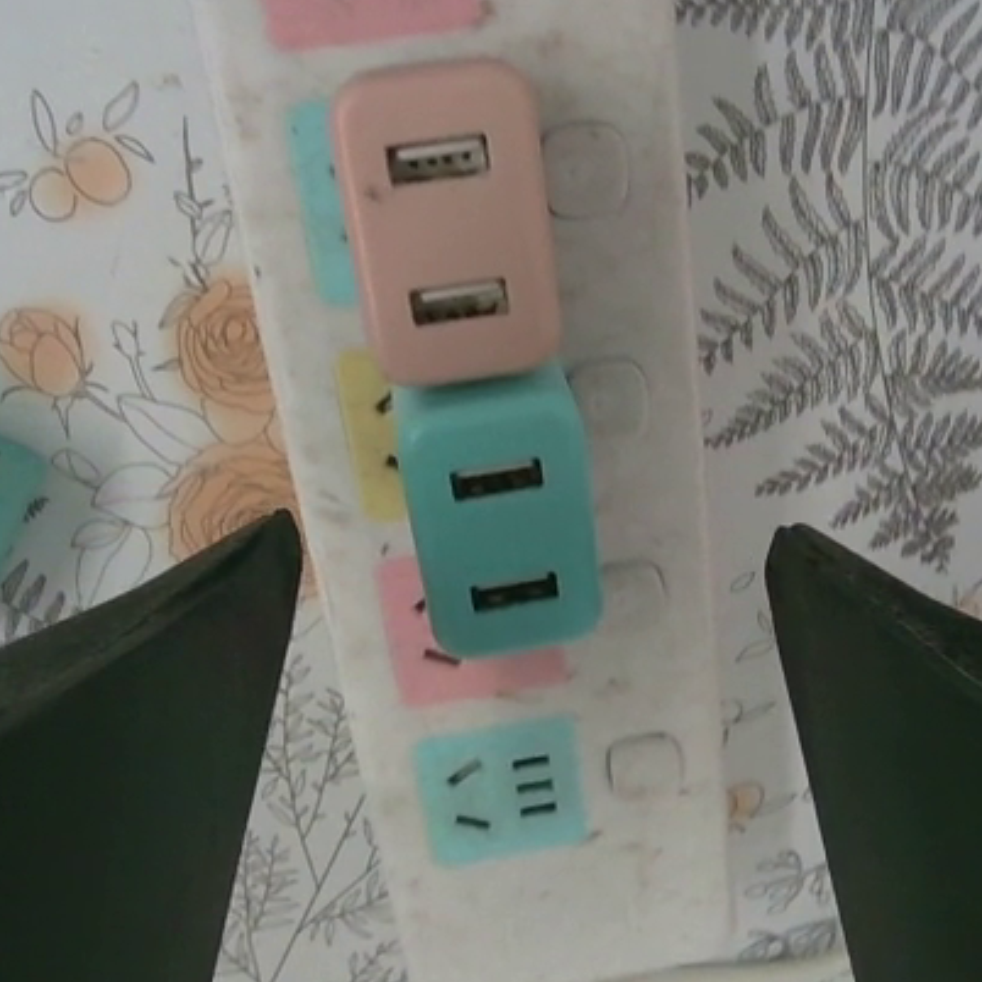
Ranking the objects by how close they appear to the image's bottom edge, closest first, does the power strip rank above the teal plug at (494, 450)?
Answer: yes
Cutting a taut straight cable from the camera to each object, which object, the power strip or the teal plug, gets the longer cable?
Answer: the power strip
If depth keying removed only the more distant of the teal plug and the power strip, would the power strip disappear from the picture?
Answer: yes
